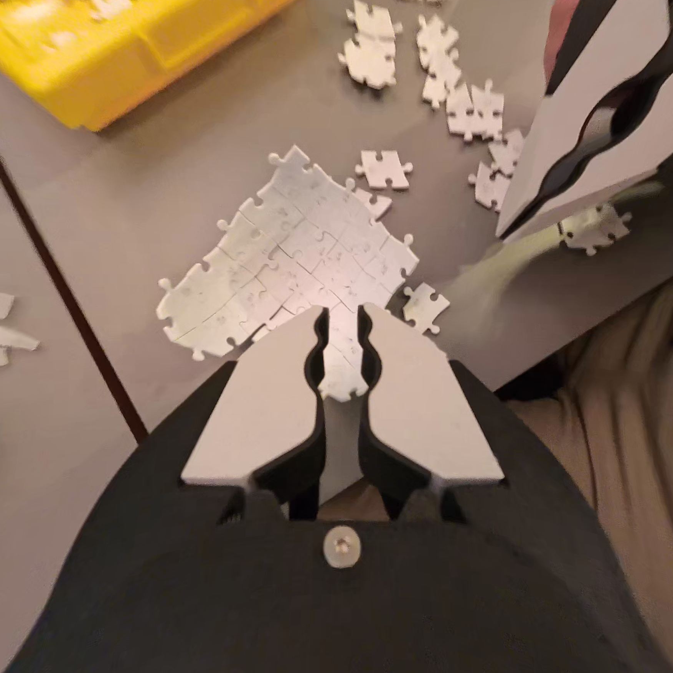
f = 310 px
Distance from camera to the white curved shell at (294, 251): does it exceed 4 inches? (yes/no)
Yes

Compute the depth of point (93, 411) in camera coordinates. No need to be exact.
Roughly 8 inches

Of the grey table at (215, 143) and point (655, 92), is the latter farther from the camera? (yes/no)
No

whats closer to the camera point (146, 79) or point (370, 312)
Point (370, 312)

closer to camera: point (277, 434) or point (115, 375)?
Point (277, 434)

